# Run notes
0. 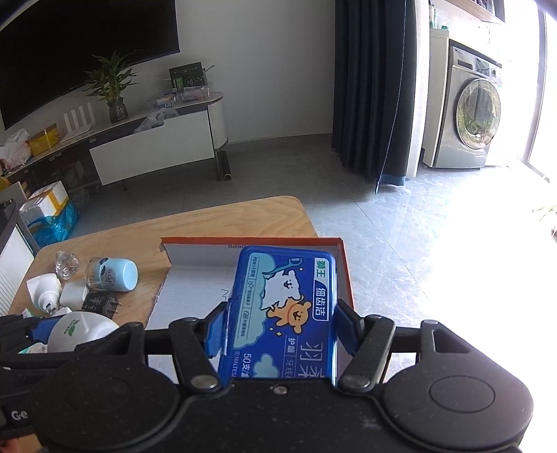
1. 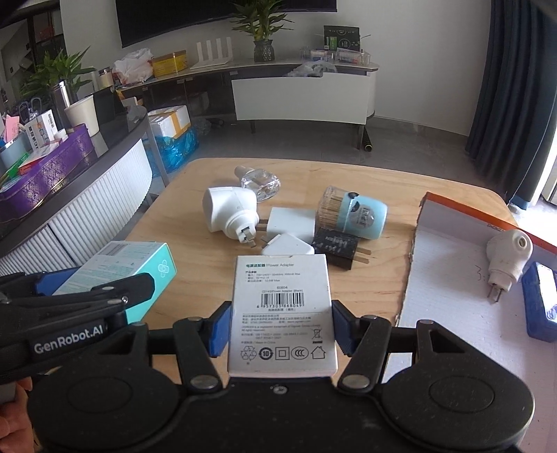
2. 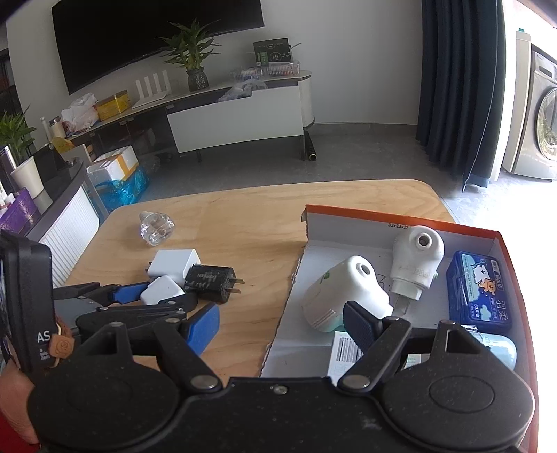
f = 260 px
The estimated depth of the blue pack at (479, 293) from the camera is 176 mm.
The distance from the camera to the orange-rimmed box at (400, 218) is 240 mm.
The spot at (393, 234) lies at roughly 252 mm from the camera.
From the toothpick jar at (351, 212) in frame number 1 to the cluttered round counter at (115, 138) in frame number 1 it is 515 mm.
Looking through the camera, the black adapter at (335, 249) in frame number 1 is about 247 mm away.
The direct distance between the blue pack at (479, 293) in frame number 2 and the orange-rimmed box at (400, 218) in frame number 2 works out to 108 mm.
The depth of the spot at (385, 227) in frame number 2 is 251 mm.
